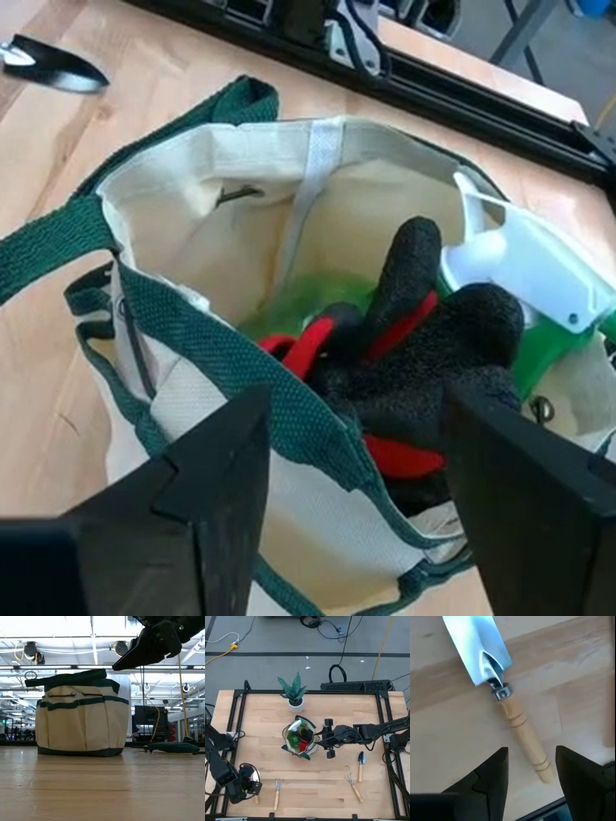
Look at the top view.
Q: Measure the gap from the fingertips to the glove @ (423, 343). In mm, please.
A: 67 mm
